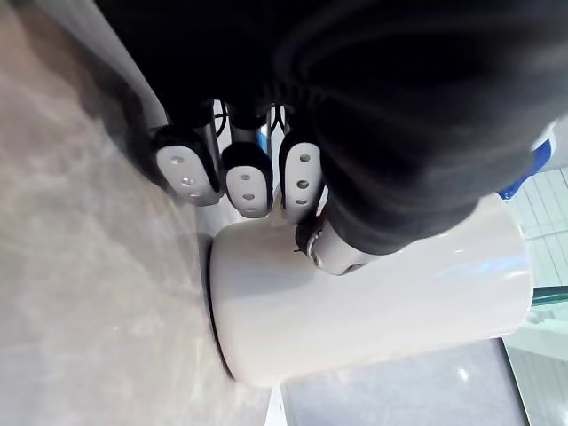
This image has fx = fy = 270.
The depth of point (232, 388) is 137 millimetres.
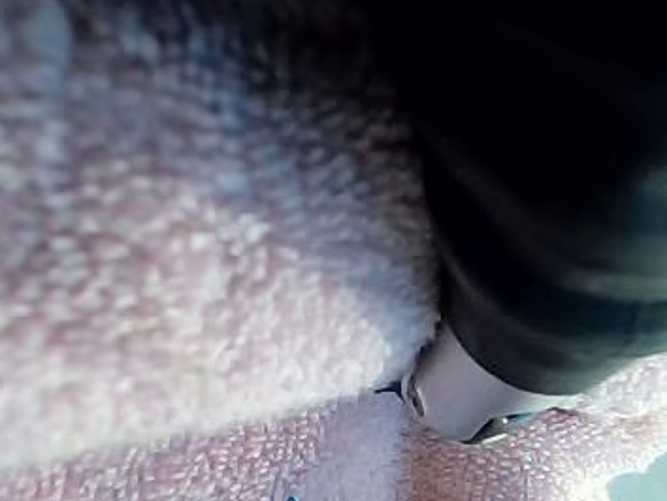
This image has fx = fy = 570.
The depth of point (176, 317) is 74 millimetres.
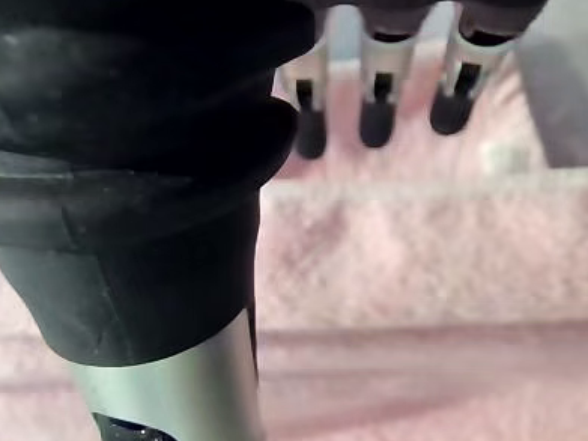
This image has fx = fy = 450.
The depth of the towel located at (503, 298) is 215 millimetres.
